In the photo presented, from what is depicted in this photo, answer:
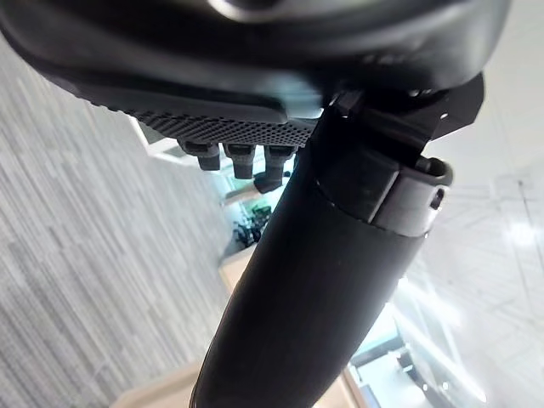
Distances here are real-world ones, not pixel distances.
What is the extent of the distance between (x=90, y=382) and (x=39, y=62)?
4.276 ft

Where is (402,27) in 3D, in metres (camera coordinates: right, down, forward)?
(0.018, -0.029, 0.039)

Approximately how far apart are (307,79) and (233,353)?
7.1 centimetres

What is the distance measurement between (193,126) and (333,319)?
0.07 meters

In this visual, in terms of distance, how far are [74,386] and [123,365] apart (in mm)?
272

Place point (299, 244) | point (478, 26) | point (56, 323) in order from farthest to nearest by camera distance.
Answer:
1. point (56, 323)
2. point (299, 244)
3. point (478, 26)

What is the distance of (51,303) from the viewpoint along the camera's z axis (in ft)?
3.00

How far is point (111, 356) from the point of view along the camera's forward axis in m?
1.09

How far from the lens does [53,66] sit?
1.74 inches

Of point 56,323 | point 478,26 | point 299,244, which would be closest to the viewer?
point 478,26

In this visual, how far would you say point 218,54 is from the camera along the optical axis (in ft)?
0.14

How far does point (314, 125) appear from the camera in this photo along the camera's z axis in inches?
3.09

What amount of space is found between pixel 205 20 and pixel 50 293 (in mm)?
1259

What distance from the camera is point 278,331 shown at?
64 mm

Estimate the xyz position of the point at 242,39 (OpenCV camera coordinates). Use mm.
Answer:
(-6, -28, 40)

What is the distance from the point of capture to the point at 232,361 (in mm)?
71

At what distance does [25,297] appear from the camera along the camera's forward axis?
0.83 metres

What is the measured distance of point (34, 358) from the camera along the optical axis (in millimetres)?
788

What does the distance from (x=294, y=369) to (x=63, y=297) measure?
1.27 m

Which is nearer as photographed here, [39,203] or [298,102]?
[298,102]

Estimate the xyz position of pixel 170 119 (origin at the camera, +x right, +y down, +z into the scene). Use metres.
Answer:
(-0.033, -0.028, 0.074)

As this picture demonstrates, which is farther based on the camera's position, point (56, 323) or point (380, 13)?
point (56, 323)

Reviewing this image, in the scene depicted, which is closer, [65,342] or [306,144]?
[306,144]
